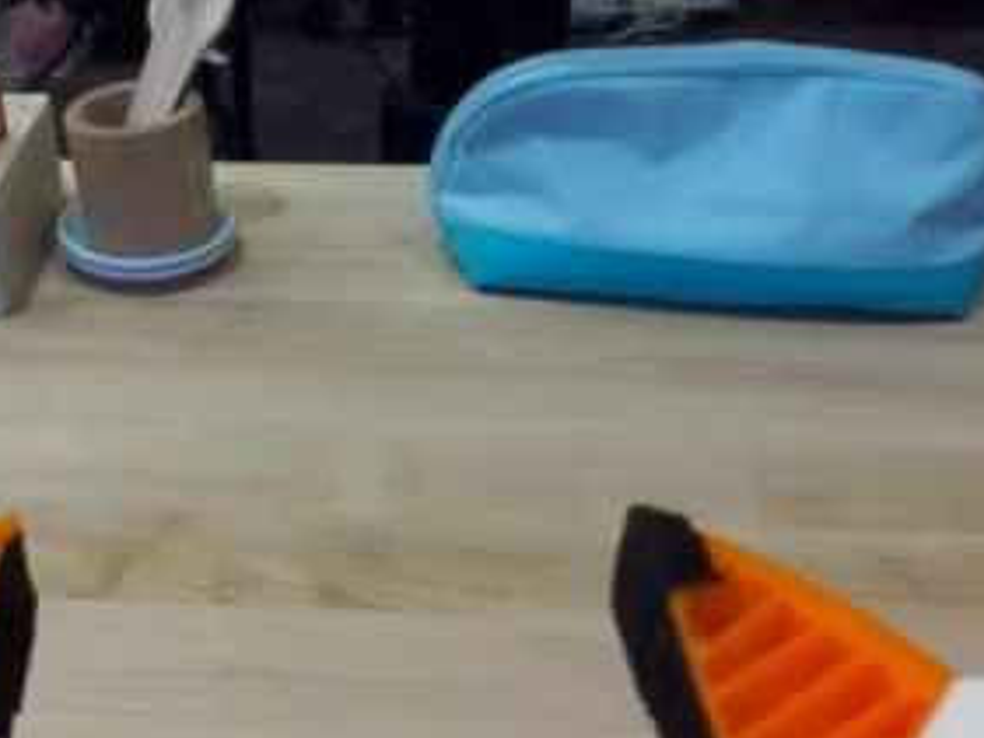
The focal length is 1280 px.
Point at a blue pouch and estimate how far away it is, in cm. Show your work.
Position in the image: (751, 180)
Opposite edges: (732, 307), (741, 42)
Size in the image = sqrt((741 - 732)^2 + (307 - 42)^2) = 265 px
Physical size: about 10.2 cm
Distance = focal length * physical size / size in the image = 1280 * 10.2 / 265 = 49.3 cm
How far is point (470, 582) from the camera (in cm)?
40.8
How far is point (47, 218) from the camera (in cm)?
57.5
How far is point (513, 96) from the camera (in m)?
0.507
